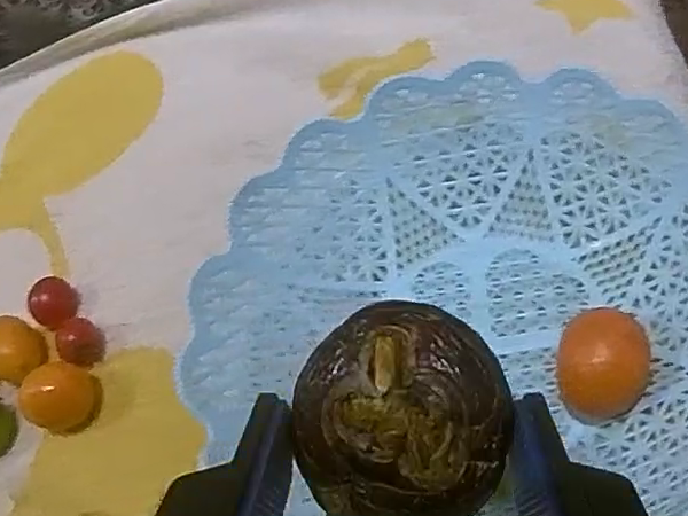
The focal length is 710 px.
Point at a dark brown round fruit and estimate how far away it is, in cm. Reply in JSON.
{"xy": [400, 417], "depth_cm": 10.9}
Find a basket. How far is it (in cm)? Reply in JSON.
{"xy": [484, 85], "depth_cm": 29.5}
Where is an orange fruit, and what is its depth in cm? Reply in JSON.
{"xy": [604, 362], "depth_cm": 23.2}
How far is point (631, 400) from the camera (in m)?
0.235
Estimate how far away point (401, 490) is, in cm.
11.0
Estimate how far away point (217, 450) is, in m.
0.238
